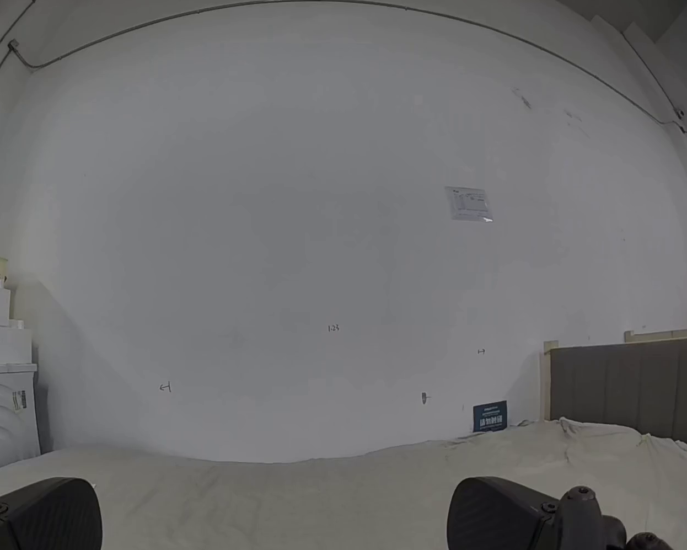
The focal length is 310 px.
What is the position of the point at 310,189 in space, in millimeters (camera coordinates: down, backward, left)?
(-348, -1246, 125)

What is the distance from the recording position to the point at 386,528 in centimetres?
47.6

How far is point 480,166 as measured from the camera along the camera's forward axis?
142.1 centimetres

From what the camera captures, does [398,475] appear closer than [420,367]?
Yes

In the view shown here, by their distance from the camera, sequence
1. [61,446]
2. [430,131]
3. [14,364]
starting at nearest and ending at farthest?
[14,364] → [61,446] → [430,131]

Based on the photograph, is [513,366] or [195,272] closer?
[195,272]

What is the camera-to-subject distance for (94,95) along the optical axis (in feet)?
4.14

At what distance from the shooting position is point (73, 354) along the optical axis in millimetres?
926

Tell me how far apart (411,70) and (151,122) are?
1394 mm

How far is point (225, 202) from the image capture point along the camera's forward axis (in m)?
1.18

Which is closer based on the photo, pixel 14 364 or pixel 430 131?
pixel 14 364

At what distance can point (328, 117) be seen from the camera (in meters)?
1.36

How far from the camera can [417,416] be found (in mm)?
1082

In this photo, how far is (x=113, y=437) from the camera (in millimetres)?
871

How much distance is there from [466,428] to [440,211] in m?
0.89

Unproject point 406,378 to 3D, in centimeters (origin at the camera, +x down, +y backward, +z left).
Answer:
(37.4, -111.3, -24.5)

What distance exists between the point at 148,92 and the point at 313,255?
4.249 feet

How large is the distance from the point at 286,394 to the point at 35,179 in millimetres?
1763

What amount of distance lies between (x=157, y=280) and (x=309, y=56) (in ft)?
4.61

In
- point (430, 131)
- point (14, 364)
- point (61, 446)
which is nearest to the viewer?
point (14, 364)

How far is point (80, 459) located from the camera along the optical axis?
0.64 metres

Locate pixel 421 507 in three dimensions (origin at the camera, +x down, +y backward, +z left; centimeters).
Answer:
(49.3, -55.1, -20.1)

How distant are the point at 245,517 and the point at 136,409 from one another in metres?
0.72
